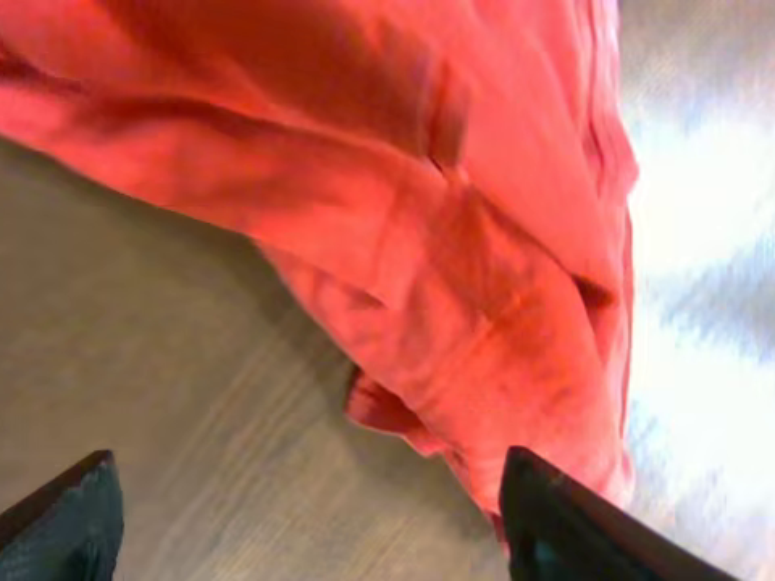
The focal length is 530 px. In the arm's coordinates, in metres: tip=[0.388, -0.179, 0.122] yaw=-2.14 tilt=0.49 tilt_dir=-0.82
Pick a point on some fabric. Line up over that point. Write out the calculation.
Fabric: pixel (386, 134)
Spot straight below the gripper: (271, 375)
Gap right in the image ≈ 0.032 m
Gap up in the image ≈ 0.086 m
Image right, in the arm's axes = (cos(yaw), sin(yaw)) = (cos(-2.14), sin(-2.14)) = (-0.539, -0.842)
Image up, in the arm's axes = (-sin(yaw), cos(yaw)) = (0.842, -0.539)
Move = gap right · image right + gap up · image up = 0.032 · (-0.539, -0.842) + 0.086 · (0.842, -0.539) = (0.055, -0.073) m
New position = tip + move = (0.388, -0.179) + (0.055, -0.073) = (0.443, -0.252) m
Length of the move = √(0.055² + (-0.073)²) = 0.091 m
Lined up to begin with (within 0.02 m)? 0.091 ≥ 0.02, so no
